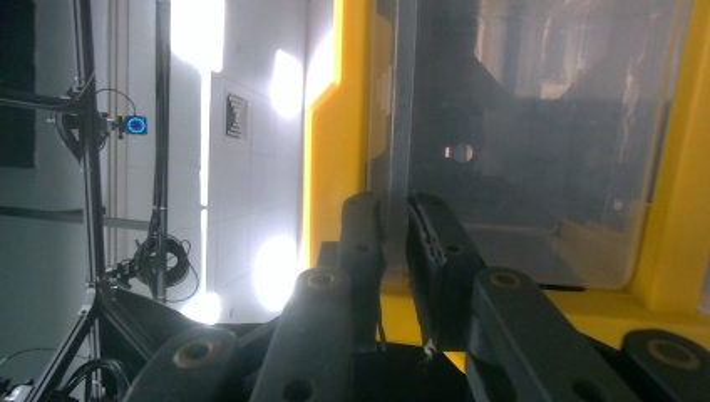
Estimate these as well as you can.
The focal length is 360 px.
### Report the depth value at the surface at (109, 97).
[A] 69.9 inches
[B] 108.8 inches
[A] 69.9 inches

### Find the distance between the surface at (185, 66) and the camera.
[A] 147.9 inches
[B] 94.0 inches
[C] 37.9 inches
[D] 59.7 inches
[B] 94.0 inches

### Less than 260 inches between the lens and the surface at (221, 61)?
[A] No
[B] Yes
[B] Yes

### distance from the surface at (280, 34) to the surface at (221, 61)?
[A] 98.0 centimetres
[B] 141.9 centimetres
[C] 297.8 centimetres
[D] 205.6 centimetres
[A] 98.0 centimetres

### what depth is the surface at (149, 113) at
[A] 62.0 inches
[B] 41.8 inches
[A] 62.0 inches

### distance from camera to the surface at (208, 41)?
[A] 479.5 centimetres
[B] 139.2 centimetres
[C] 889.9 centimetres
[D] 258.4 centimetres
[D] 258.4 centimetres

